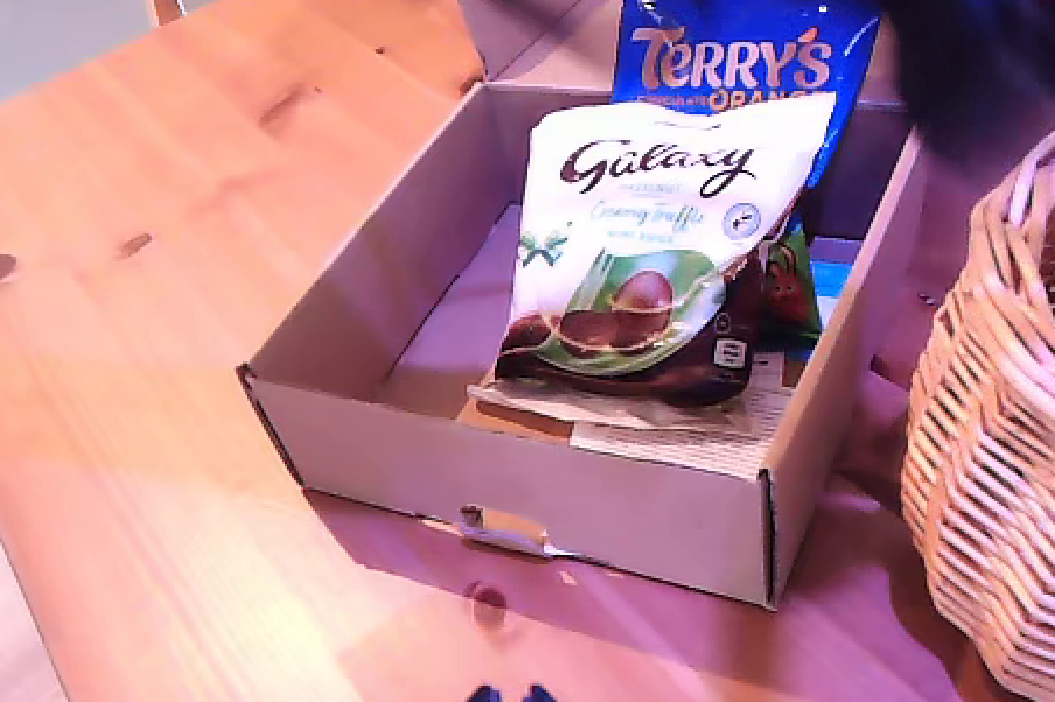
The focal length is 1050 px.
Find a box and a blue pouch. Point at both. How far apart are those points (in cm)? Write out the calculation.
Box: pixel (330, 369), depth ≈ 42.2 cm
Blue pouch: pixel (766, 31), depth ≈ 42.0 cm
Offset across the image ≈ 21.9 cm
Depth offset = 42.2 - 42.0 = 0.2 cm
Distance = √(offset across the image² + depth offset²) = √(21.9² + 0.2²) = 21.9 cm
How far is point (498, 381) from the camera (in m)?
0.434
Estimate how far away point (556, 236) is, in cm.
42.6
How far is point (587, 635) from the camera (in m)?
0.363
